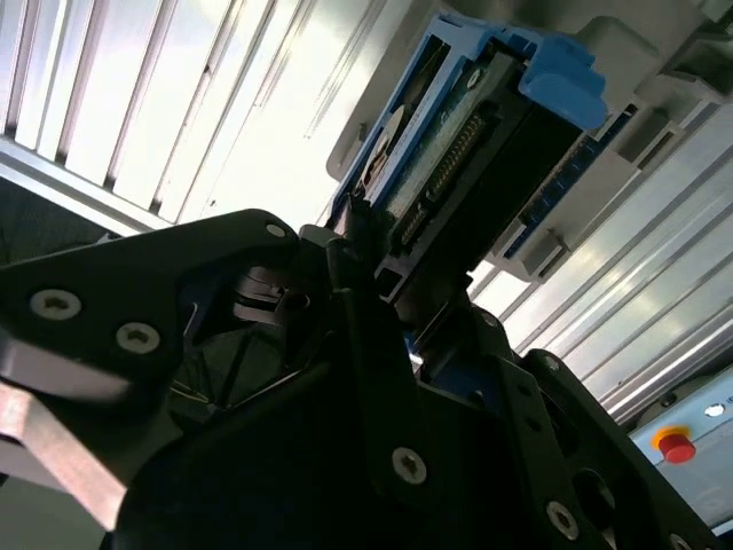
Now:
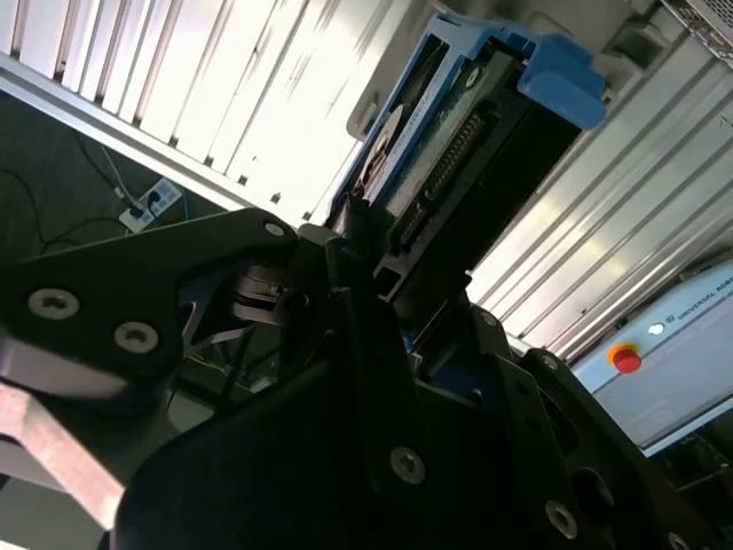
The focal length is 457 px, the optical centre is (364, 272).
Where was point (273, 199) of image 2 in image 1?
hidden
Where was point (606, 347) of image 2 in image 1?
[650, 429]
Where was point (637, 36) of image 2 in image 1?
[711, 51]
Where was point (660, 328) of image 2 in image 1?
[719, 409]
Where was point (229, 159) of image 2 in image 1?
[181, 204]
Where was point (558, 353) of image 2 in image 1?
hidden
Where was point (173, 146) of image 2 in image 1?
[109, 188]
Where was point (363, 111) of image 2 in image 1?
[347, 147]
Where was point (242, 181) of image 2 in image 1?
hidden
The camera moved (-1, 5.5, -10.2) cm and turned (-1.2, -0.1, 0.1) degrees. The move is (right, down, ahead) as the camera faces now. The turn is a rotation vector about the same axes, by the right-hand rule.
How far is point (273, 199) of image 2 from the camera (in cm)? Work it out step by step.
Match in image 1: hidden, so can't triangulate
Depth: about 51.0 cm
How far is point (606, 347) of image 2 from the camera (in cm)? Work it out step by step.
Match in image 1: (650, 429)
Lens distortion: small
With the camera's turn undone = (650, 429) rotated by (1.2, 0.1, -0.1) degrees = (649, 418)
Parallax in y = 418 - 347 = 71 px
Pixels from centre = 418 - 272 = 146 px
Depth = (focal length * move down - pixels from centre * move ahead) / parallax = (457 * 5.5 - 146 * (-10.2)) / 71 = (2513.5 - (-1489.2)) / 71 = 4002.7 / 71 = 56.4 cm
